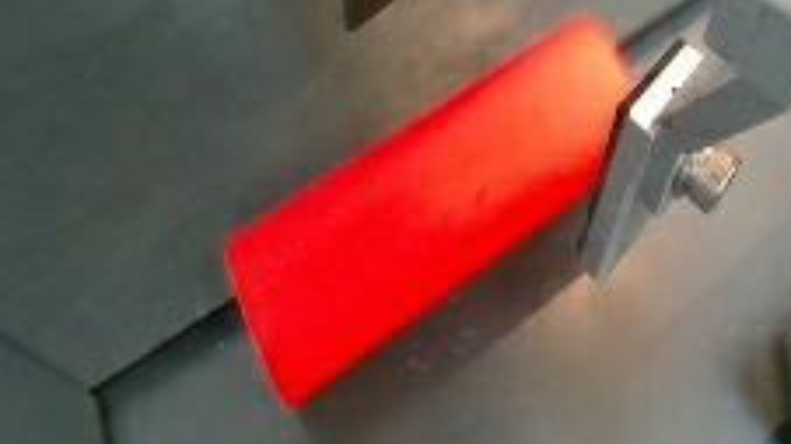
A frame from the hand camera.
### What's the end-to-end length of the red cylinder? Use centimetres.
Roughly 14.8 cm

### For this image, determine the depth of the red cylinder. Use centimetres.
Roughly 17.6 cm

